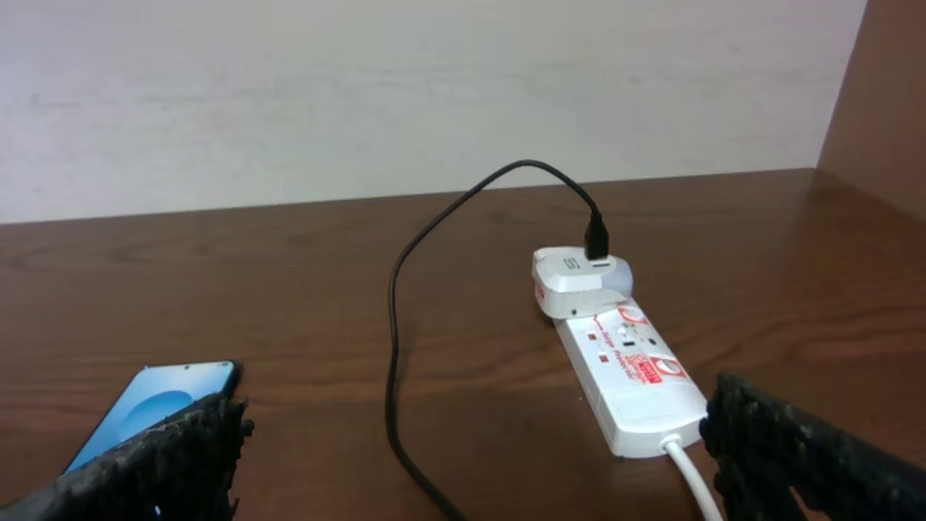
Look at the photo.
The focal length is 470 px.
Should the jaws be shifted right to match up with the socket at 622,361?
Yep.
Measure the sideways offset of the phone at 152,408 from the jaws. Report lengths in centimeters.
It's 20.6 centimeters to the left.
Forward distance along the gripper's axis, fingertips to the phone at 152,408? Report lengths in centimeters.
Around 16.9 centimeters forward.
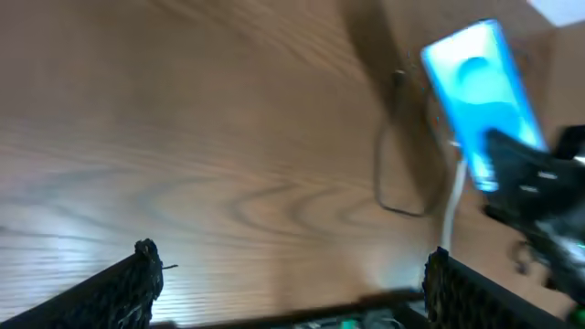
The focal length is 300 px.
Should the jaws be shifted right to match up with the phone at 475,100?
Yep.
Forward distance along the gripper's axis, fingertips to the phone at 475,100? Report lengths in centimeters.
Around 20.8 centimeters forward.
